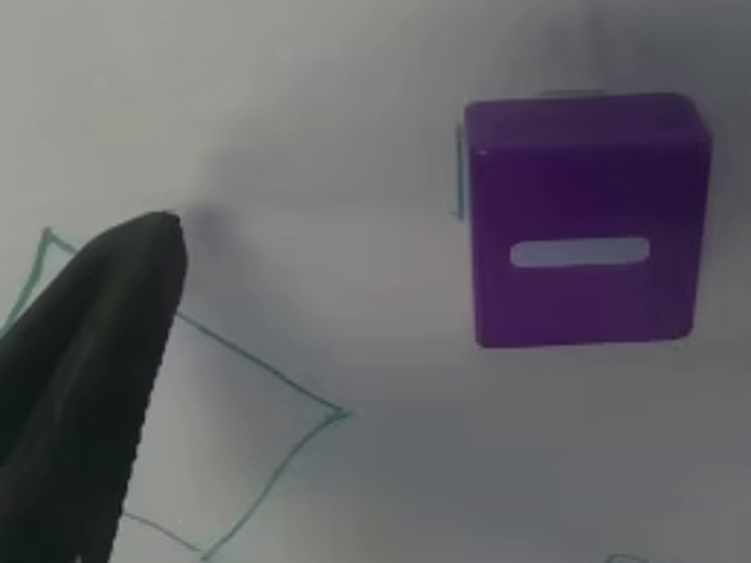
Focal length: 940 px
The estimated width of the purple block is 0.03 meters.
The purple block lies at roughly 0.12 meters from the camera.
